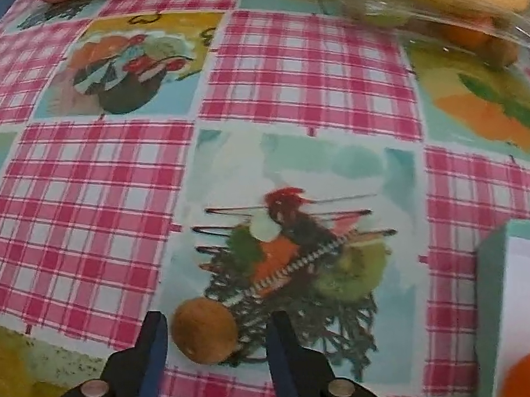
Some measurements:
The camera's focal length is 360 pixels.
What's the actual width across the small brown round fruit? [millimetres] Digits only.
27
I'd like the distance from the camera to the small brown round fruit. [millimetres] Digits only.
126
